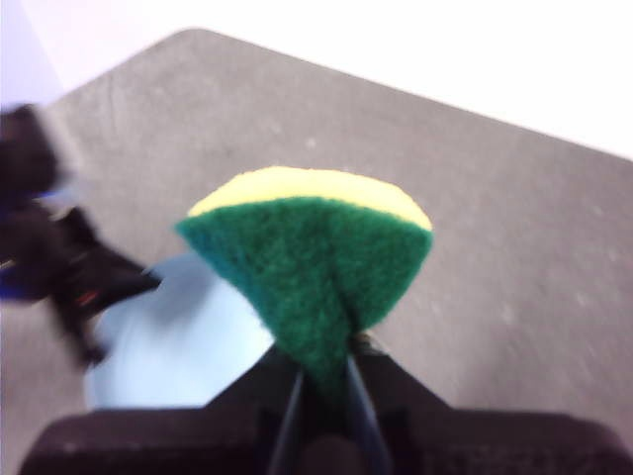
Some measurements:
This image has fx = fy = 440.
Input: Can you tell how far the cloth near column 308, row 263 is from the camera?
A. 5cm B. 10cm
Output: B
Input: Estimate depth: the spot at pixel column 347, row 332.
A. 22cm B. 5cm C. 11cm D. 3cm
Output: C
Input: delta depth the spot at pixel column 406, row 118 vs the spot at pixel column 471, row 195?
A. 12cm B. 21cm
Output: A
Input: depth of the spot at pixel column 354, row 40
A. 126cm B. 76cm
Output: B
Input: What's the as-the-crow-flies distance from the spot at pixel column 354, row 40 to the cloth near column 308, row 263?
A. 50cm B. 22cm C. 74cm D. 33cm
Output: C
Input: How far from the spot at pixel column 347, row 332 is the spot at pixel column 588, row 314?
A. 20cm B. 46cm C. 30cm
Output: B
